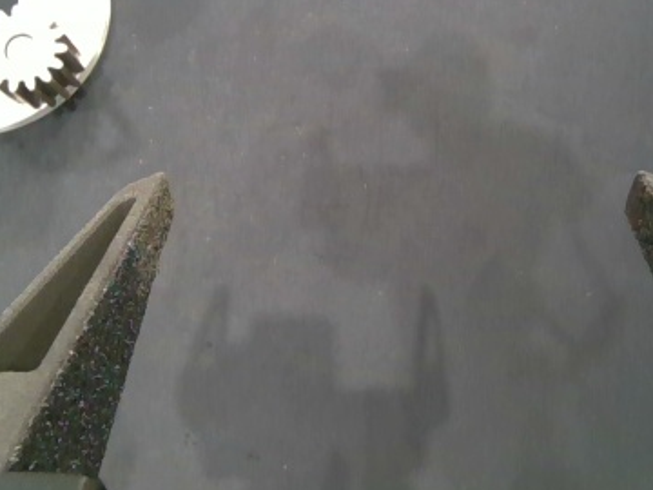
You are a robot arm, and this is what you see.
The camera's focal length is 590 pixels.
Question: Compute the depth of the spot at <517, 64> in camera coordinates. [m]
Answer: 0.319 m

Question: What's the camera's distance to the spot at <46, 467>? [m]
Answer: 0.075 m

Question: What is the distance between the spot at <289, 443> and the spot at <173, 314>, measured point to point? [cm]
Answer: 8.5 cm

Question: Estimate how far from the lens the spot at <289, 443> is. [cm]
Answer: 29.1 cm

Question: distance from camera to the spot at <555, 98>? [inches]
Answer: 12.5 in

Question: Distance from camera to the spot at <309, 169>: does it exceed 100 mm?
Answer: yes

